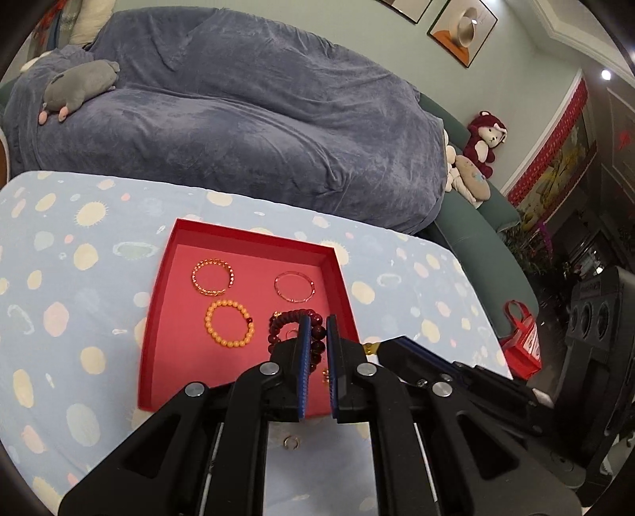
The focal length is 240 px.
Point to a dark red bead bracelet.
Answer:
(313, 331)

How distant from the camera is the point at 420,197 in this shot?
3.718 ft

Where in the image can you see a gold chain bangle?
[213, 276]

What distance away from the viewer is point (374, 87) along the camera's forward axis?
3.835 feet

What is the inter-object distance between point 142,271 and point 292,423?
26.8 cm

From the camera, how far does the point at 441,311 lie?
47.8 cm

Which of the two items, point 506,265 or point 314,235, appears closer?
point 314,235

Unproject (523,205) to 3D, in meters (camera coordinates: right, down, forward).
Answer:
(2.193, -0.556, 1.876)

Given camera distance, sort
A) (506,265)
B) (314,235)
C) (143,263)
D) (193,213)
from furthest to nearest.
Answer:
(506,265) > (314,235) > (193,213) > (143,263)

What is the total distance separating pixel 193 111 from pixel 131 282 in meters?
0.800

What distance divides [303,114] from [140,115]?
0.747m

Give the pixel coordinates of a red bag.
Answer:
[521,337]

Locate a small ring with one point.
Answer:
[290, 443]

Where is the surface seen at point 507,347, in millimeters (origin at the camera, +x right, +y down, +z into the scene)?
(912, 430, 856)

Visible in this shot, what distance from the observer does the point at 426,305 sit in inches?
18.45

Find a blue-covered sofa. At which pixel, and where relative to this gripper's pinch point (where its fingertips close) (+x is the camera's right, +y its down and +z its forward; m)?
(237, 118), offset (-0.305, -0.566, 0.659)

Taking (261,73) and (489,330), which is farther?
(261,73)

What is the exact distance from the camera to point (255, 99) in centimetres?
93.9

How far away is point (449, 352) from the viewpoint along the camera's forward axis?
1.326 ft

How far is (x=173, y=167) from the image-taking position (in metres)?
0.685

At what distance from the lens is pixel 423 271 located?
0.551 meters

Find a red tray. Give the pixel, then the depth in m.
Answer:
(162, 278), 0.244 m

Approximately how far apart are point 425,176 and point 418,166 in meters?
0.065
